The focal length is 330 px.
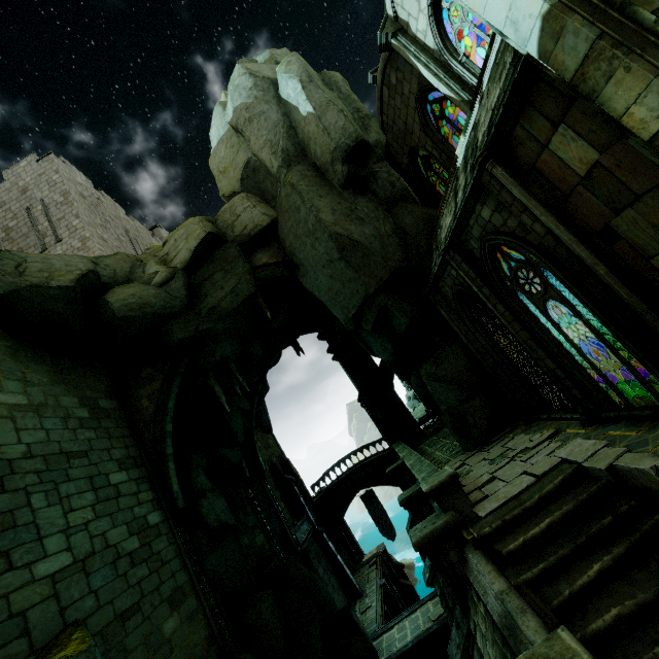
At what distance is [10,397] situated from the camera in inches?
384

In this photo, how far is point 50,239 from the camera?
18.6 meters

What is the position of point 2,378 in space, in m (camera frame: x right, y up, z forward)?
(-9.79, -1.46, 9.87)

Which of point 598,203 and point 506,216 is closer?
point 598,203

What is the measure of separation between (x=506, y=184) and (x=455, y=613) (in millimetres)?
9662

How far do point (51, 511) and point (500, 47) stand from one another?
14.8 m

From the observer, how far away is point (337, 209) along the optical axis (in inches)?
515

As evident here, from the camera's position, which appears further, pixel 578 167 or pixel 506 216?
pixel 506 216

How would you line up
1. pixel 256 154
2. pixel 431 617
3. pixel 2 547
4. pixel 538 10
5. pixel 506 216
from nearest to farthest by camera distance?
pixel 538 10 < pixel 506 216 < pixel 2 547 < pixel 256 154 < pixel 431 617

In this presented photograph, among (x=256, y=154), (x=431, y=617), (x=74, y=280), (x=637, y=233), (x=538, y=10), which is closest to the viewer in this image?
(x=538, y=10)

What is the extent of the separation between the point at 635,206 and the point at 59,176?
26621 millimetres

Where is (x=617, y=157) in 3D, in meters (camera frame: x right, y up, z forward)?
(3.86, 2.31, 4.42)

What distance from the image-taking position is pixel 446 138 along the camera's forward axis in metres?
13.5

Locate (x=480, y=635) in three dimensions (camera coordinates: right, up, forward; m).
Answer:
(2.85, -5.78, 6.21)

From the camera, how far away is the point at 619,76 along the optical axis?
331cm

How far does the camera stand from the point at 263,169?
16016 millimetres

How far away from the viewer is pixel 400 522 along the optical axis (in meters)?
67.4

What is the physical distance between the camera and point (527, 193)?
582 centimetres

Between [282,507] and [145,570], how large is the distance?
1450 cm

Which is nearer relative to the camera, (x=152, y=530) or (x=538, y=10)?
(x=538, y=10)

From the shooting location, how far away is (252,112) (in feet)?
50.1

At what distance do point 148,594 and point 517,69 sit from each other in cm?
1535

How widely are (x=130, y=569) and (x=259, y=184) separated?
1618 cm
